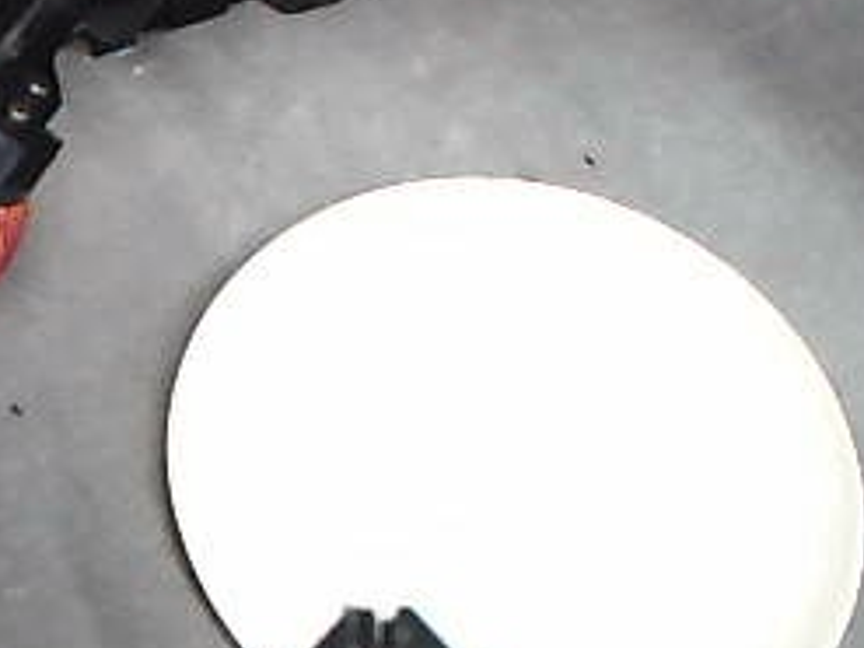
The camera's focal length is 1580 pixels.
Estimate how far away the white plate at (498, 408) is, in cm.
46.5
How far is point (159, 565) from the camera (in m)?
0.449
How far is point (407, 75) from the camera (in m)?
0.569
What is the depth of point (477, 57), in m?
0.578
